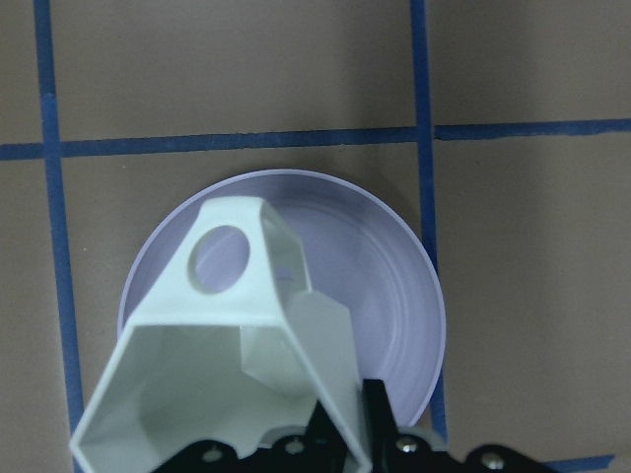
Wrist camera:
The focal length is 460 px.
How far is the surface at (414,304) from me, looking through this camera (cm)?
29.6 centimetres
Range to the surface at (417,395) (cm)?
29.3 centimetres
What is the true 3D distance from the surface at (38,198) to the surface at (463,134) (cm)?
27.6 centimetres
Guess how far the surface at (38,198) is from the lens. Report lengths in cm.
28.5 centimetres
